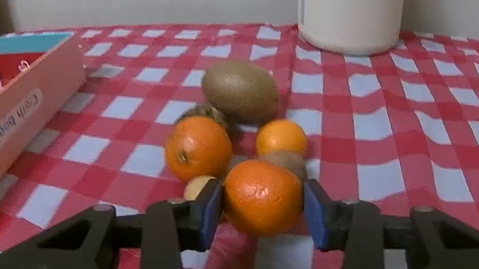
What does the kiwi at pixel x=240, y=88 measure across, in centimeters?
About 6 centimeters
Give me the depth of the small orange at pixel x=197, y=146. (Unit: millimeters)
About 191 millimeters
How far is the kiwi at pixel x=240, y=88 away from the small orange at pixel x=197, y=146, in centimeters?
About 7 centimeters
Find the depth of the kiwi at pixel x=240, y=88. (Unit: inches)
About 10 inches
